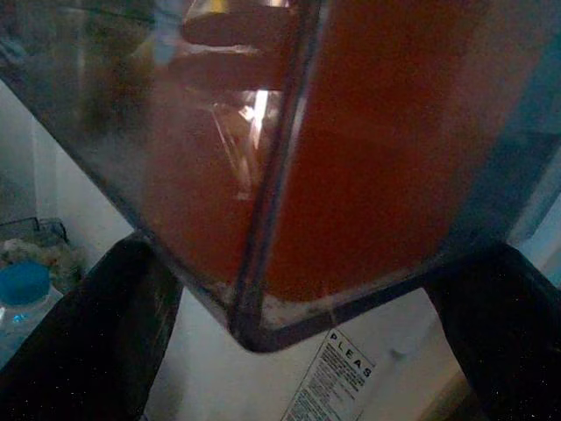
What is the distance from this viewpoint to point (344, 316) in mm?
69

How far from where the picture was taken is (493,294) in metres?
0.071

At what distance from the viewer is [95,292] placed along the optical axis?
2.41 inches

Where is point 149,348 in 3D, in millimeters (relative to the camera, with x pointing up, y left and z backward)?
(-28, 26, -70)

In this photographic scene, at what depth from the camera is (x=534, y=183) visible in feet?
0.250

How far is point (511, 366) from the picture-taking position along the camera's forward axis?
63mm

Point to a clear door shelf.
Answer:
(262, 306)

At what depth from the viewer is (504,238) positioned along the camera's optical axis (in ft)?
0.293

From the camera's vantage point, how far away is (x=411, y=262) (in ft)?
0.212

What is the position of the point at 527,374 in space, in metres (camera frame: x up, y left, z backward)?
(-0.028, -0.042, -0.061)

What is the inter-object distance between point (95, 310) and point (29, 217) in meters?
0.492

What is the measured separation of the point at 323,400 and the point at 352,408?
1.7 cm

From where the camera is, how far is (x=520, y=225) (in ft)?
0.291

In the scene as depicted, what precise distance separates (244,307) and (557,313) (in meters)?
0.054

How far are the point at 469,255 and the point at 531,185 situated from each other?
2.0cm
